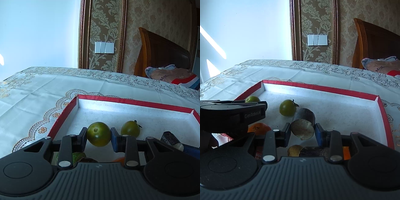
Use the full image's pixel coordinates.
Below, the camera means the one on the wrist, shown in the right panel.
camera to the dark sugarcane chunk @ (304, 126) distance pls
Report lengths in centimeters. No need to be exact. Close to 13 centimeters.
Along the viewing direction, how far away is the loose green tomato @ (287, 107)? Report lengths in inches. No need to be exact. 9 inches, roughly.
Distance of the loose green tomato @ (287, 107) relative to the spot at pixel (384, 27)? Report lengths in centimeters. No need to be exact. roughly 167 centimeters
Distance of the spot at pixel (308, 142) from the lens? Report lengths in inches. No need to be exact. Approximately 7 inches.
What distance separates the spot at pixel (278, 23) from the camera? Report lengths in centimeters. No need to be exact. Depth: 72 centimeters.
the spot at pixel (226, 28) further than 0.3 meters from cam Yes
